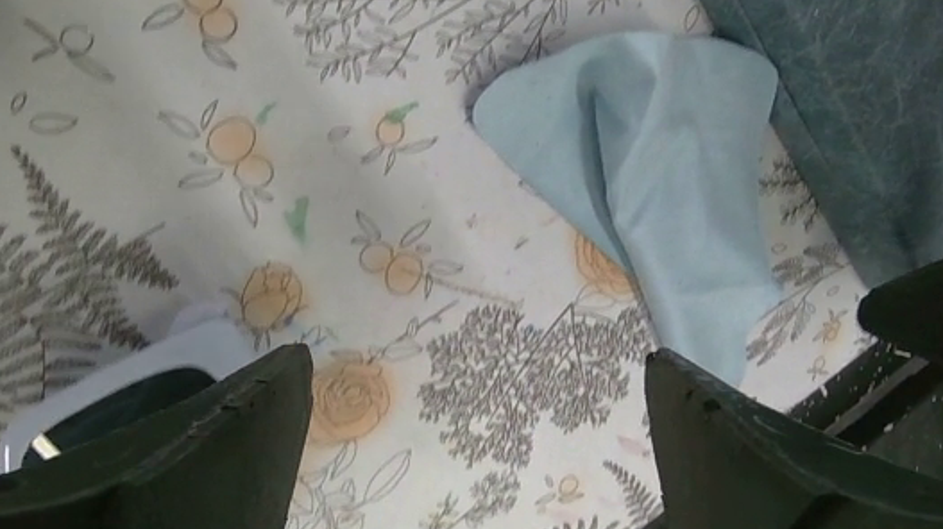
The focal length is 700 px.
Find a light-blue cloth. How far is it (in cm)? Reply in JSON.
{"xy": [634, 131], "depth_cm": 20.5}
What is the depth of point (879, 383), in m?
0.306
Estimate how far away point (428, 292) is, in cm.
21.4
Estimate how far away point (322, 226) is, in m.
0.198
